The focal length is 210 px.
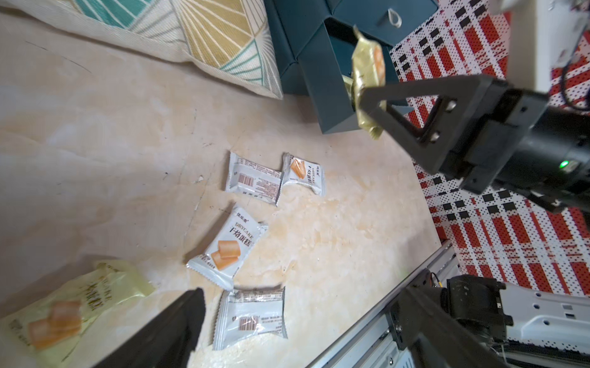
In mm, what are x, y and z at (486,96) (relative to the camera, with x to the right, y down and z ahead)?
(120, -51, 129)

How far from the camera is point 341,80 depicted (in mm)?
258

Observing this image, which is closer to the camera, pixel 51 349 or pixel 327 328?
pixel 51 349

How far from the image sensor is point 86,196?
7.74 inches

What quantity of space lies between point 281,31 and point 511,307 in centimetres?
51.0

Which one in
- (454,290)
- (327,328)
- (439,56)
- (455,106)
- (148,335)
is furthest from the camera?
(439,56)

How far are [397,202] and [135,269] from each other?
51.3 centimetres

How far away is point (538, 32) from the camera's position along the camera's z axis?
12.5 cm

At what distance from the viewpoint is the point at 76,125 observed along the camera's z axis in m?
0.21

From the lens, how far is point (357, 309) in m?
0.35

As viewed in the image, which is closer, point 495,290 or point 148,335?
point 148,335

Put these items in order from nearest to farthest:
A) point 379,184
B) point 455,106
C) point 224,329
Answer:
point 455,106
point 224,329
point 379,184

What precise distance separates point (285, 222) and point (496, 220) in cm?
60.3

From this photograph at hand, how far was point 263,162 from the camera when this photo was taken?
1.047 ft

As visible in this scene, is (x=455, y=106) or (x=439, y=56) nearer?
(x=455, y=106)

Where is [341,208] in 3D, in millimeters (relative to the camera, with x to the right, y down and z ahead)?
(87, 42, 393)

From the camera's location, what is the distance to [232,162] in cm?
28.0

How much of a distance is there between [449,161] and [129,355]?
0.20m

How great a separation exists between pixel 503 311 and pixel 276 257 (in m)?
0.34

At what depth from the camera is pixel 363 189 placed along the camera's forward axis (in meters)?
0.45

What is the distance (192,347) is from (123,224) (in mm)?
167

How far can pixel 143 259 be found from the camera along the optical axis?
8.17 inches

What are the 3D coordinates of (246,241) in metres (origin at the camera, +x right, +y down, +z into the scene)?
(-0.058, 0.064, 0.255)
